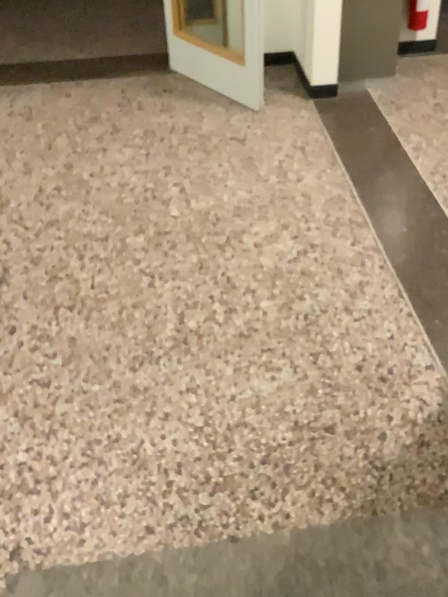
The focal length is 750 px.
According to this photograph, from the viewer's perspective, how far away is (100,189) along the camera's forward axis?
4105 millimetres

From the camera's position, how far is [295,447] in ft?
8.81

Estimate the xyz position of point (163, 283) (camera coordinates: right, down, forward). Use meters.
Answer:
(-0.28, -0.07, 3.46)

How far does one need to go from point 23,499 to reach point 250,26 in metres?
3.36

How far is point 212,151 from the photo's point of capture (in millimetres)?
4397

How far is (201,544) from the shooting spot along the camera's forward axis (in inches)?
92.1

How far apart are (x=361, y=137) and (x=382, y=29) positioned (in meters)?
0.81

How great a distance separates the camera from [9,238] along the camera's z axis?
3779 mm

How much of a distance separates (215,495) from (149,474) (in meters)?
0.25

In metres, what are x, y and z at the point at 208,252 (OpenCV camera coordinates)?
(-0.07, -0.22, 3.63)

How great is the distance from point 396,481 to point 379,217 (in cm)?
164

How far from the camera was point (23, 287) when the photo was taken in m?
3.48

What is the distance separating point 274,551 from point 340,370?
92 centimetres

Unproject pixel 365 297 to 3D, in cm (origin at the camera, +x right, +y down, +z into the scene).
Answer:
(63, 0, 331)

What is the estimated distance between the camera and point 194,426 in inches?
110

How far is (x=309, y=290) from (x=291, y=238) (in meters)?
0.42

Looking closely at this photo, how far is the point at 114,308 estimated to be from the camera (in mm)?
3339

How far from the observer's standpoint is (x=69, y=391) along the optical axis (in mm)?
2957
